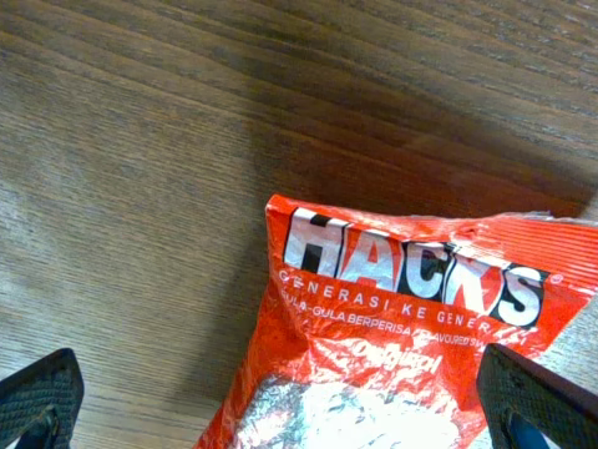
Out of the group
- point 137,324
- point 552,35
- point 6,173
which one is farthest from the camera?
point 137,324

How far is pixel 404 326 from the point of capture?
0.13m

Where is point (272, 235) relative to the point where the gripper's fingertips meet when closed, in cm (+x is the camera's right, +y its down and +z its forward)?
(-0.3, -3.1, 2.5)

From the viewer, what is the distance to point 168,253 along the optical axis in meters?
0.15

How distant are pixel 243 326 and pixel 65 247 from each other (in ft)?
0.25

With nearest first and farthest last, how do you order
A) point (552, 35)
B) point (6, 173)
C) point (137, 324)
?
point (552, 35)
point (6, 173)
point (137, 324)

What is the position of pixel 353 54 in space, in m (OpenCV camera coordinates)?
(0.016, -0.050, 0.119)

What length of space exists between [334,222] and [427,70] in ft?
0.17

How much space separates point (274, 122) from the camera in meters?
0.13

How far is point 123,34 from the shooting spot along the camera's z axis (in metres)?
0.12

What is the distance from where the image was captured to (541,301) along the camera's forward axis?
0.13 m

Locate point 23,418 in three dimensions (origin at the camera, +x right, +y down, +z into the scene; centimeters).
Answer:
(-5.1, 3.6, 7.2)

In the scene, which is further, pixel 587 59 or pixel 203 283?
pixel 203 283

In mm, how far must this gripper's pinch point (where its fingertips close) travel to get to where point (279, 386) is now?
45

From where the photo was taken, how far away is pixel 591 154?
13.2 centimetres

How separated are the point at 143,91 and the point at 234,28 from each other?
35 millimetres

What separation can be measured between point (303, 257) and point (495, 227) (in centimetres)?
5.8

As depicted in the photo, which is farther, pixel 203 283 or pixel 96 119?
pixel 203 283

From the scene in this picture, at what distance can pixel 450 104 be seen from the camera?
12.5 cm

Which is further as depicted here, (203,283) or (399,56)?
(203,283)

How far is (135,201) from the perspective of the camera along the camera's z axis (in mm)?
141

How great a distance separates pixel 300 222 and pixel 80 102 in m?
0.08

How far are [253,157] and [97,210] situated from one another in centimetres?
6.1

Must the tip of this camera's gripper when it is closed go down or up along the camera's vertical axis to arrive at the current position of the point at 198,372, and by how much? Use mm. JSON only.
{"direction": "down", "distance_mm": 32}

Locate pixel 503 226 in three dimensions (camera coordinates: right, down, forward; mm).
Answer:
(61, 1, 122)

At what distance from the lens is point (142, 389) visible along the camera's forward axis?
185 mm

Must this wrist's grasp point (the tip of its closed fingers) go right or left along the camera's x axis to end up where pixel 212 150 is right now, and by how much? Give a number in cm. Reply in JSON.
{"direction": "left", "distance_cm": 2.4}
